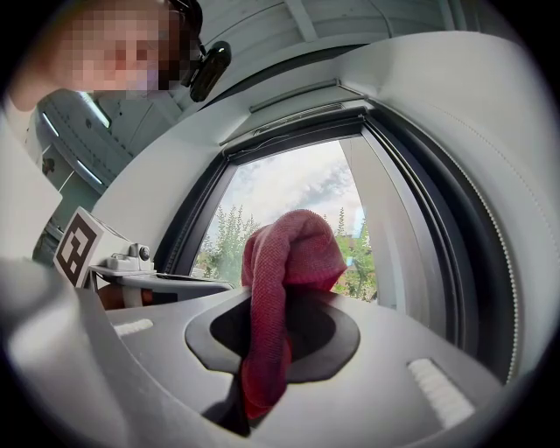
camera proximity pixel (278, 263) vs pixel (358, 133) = pixel (278, 263)
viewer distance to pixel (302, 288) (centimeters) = 7.9
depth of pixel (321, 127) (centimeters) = 43.4
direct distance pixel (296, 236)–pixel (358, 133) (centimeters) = 60.4
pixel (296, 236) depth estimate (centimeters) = 8.1
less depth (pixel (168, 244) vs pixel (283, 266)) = pixel (283, 266)
